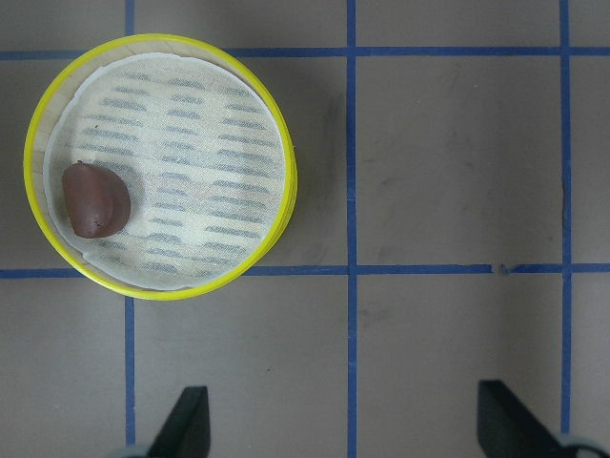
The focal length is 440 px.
Of point (x=92, y=267) and point (x=330, y=356), nearest the camera position is point (x=92, y=267).
Depth comparison of point (x=184, y=167) and point (x=370, y=120): the farther is point (x=370, y=120).
The depth of point (x=97, y=44) is 478 mm.
Between point (x=184, y=167) and point (x=97, y=44), the distance is 203 mm.
From the lens, point (x=193, y=95) is about 393 mm away.
The camera sees point (x=452, y=406) at a depth of 486 mm.
Measured point to point, point (x=452, y=406) and point (x=370, y=120) are 328 mm apart.
The actual distance between point (x=330, y=356) and point (x=92, y=267) is close to 258 mm.
